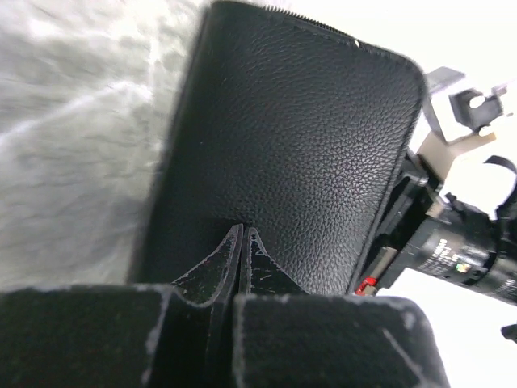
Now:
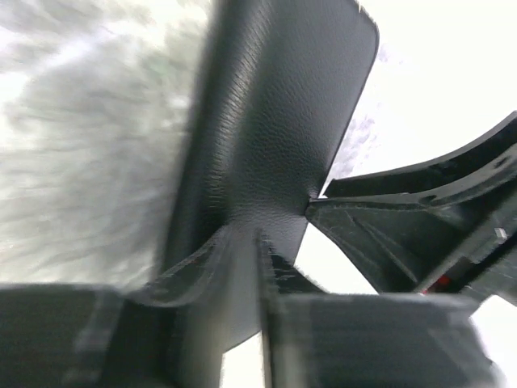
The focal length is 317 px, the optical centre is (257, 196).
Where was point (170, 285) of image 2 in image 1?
on the gripper
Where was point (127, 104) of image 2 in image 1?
[117, 146]
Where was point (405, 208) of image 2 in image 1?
moved
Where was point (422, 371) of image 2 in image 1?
on the gripper
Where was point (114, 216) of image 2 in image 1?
[95, 245]
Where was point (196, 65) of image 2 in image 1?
[176, 115]
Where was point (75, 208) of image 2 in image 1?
[62, 238]
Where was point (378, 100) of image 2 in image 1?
hidden
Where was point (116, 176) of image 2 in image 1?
[101, 209]
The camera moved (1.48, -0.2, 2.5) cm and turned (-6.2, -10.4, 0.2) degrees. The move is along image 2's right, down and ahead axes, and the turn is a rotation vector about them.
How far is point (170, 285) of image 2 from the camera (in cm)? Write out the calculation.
In image 1: it moves with the camera, so can't triangulate
Depth ≈ 8.0 cm
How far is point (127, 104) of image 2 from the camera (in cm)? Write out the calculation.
In image 1: (117, 146)
Lens distortion: small
Corrected for the turn = (117, 146) rotated by (6.2, 10.4, -0.2) degrees = (179, 115)
Disparity in x = 179 - 127 = 52 px
Pixels from centre = 179 - 257 = -78 px
Depth = (focal length * move right - pixels from centre * move ahead) / disparity = (317 * 1.48 - (-78) * 2.5) / 52 = (469.16 - (-195)) / 52 = 664.16 / 52 = 12.8 cm
